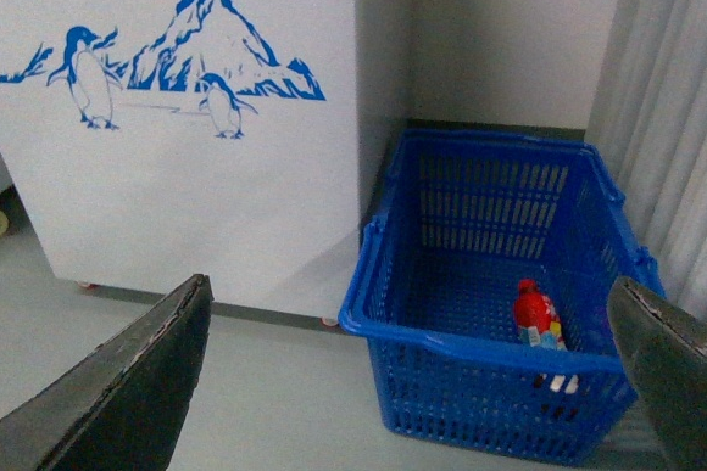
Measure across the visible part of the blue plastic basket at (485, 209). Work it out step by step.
Physical size ≈ 47.5 cm
Edges: (463, 446), (545, 140)
Size in the image = √((545 − 463)² + (446 − 140)²) = 317 px
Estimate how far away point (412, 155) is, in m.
0.806
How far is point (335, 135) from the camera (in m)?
0.570
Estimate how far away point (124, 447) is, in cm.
7.2
